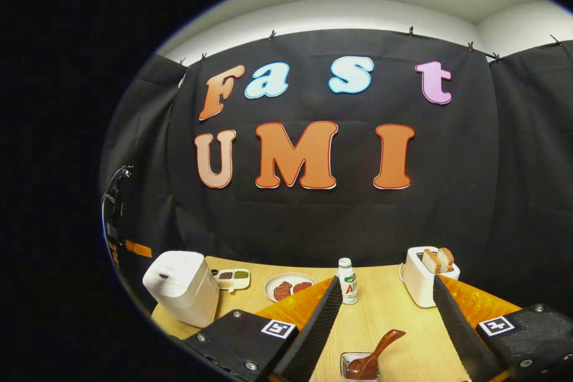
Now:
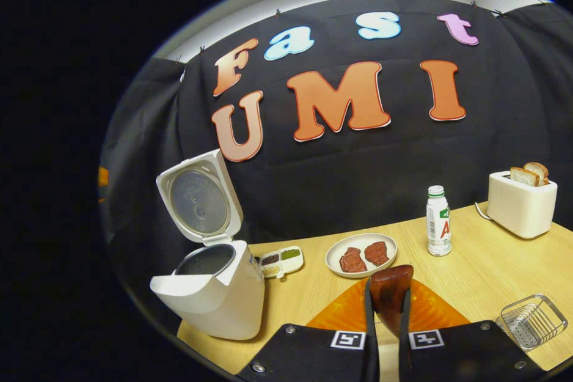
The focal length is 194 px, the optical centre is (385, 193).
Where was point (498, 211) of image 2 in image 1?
[407, 279]
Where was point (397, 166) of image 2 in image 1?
[336, 222]
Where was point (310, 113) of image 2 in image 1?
[270, 164]
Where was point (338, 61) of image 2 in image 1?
[303, 114]
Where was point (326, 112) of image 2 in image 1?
[283, 166]
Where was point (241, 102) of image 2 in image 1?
[218, 136]
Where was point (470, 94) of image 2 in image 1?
[421, 161]
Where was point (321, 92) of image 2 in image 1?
[281, 147]
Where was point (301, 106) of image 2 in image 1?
[264, 156]
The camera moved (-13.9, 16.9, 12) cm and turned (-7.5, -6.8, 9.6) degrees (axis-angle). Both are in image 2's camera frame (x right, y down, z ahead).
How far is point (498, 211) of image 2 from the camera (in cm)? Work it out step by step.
In image 1: (407, 279)
Lens distortion: too large to triangulate
Estimated depth ≈ 50.9 cm
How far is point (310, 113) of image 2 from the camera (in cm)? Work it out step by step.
In image 1: (270, 164)
Lens distortion: too large to triangulate
Estimated depth ≈ 60.9 cm
